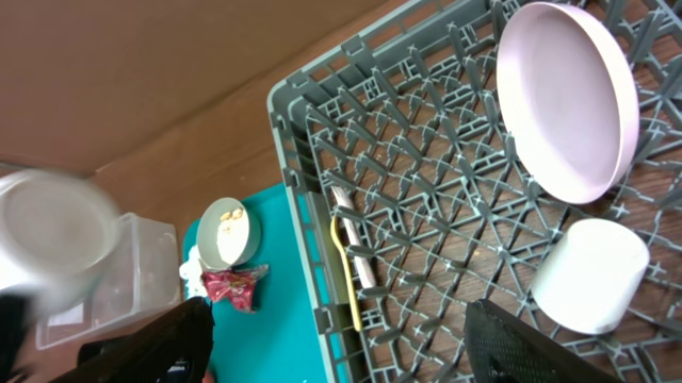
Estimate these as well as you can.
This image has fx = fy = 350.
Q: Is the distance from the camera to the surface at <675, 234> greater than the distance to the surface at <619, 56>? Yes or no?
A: Yes
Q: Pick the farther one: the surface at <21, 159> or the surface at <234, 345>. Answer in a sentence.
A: Out of the surface at <21, 159> and the surface at <234, 345>, the one further from the camera is the surface at <21, 159>.
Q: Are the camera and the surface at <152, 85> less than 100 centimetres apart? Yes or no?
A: Yes
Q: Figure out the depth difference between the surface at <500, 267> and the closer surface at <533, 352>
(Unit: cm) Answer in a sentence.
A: The additional distance from the camera to the surface at <500, 267>, beyond the surface at <533, 352>, is 33.3 centimetres.
